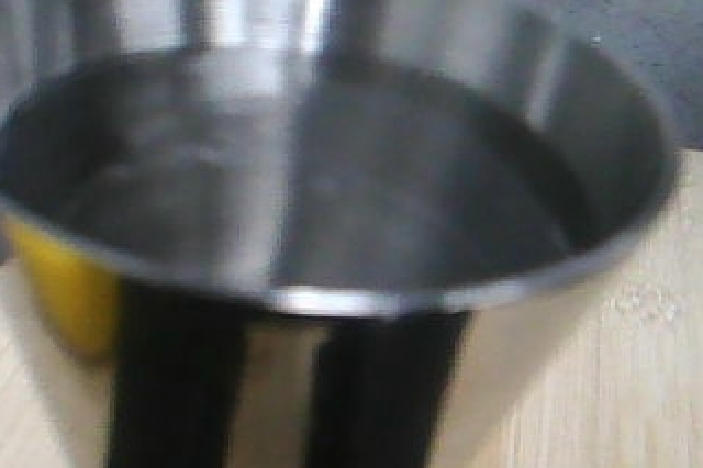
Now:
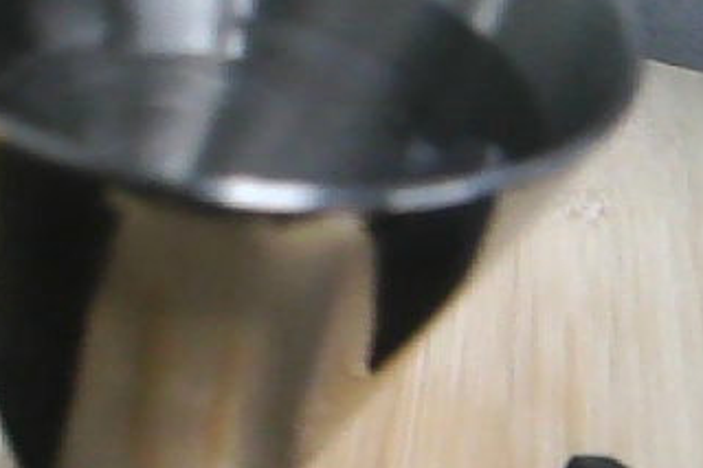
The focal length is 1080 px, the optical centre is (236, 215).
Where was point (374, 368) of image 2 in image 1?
moved
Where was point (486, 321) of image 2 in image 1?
[571, 426]
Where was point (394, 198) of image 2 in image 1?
moved
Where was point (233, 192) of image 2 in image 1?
moved
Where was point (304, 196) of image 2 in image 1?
moved
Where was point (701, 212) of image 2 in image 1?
out of view
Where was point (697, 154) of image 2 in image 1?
out of view
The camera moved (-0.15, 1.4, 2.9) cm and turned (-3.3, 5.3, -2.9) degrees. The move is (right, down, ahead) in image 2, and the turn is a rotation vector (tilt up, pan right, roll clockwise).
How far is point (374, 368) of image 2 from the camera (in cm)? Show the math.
In image 1: it moved, so can't triangulate
Depth ≈ 6.8 cm
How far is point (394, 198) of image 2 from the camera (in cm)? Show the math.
In image 1: it moved, so can't triangulate
Depth ≈ 5.1 cm
